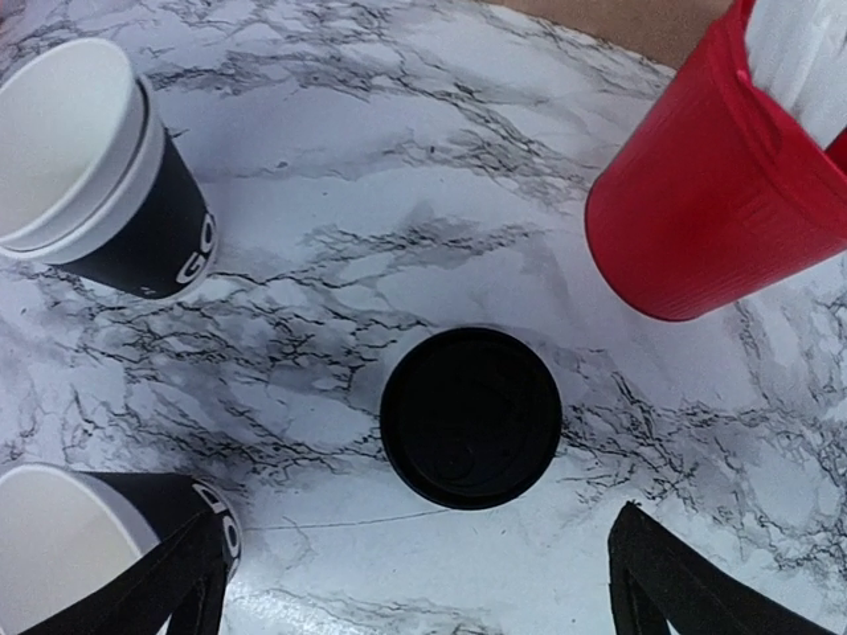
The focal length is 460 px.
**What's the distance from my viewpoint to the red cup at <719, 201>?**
Looks like 13.6 cm.

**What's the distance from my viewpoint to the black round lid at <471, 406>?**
Looks like 20.3 cm.

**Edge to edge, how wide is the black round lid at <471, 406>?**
8.5 cm, roughly.

